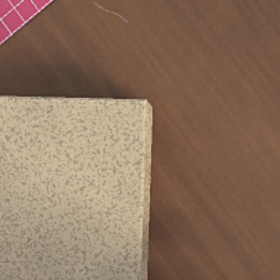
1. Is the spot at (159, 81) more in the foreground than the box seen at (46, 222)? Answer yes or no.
no
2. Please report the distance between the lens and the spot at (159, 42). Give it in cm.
14.5
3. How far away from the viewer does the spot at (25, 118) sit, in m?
0.124
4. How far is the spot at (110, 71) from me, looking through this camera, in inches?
5.8
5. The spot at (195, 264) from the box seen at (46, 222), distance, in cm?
6.5
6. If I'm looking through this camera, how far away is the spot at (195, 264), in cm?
14.3
